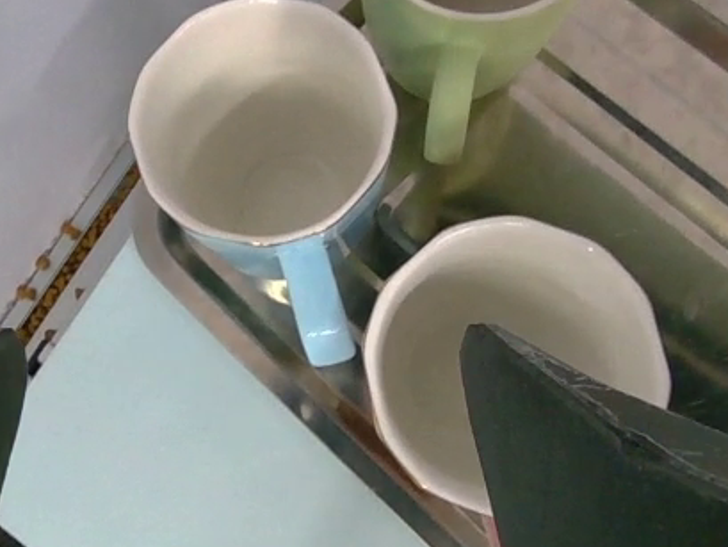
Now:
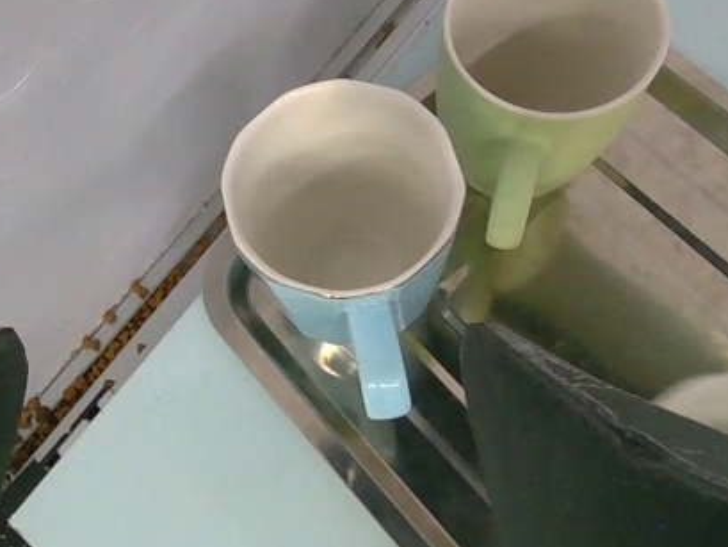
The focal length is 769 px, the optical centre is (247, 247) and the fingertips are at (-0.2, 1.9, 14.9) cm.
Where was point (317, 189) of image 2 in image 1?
[239, 117]
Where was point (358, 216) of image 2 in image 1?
[287, 139]
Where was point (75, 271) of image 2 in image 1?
out of view
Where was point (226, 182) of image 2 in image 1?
[134, 124]
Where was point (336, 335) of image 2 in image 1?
[273, 275]
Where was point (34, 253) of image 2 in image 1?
out of view
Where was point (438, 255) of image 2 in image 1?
[375, 184]
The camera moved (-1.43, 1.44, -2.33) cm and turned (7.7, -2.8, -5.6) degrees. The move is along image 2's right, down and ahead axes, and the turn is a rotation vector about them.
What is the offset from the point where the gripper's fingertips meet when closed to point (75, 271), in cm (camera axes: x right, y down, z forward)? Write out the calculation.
Same point in image 1: out of view, so can't triangulate
Depth ≈ 38.2 cm
Right of the camera = (x - centre x) × depth / focal length = (75 - 247) × 38.2 / 769 = -8.5 cm
Down from the camera = (y - centre y) × depth / focal length = (271 - 247) × 38.2 / 769 = 1.2 cm
From the fingertips = (right, down, depth) - fingertips = (-8.5, 1.2, 38.2) - (-0.2, 1.9, 14.9) = (-8.3, -0.7, 23.3) cm
Would closing now pinch that exact spot? no
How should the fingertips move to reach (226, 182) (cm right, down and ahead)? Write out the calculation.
Same point in image 1: (134, 124)
Lens distortion: small
With the camera's turn undone = (134, 124) rotated by (-7.7, 2.8, 5.6) degrees = (181, 220)
Parallax in x = 181 - 226 = -45 px
Pixels from centre = 181 - 247 = -66 px
Depth = (focal length × move right - pixels from centre × move ahead) / parallax = (769 × (-1.43) - (-66) × (-2.33)) / (-45) = (-1099.67 - 153.78) / (-45) = -1253.45 / (-45) = 27.9 cm
Right of the camera = (x - centre x) × depth / focal length = (226 - 247) × 27.9 / 769 = -0.8 cm
Down from the camera = (y - centre y) × depth / focal length = (182 - 247) × 27.9 / 769 = -2.4 cm
From the fingertips = (right, down, depth) - fingertips = (-0.8, -2.4, 27.9) - (-0.2, 1.9, 14.9) = (-0.6, -4.3, 13.0) cm
Would closing now pinch that exact spot? no
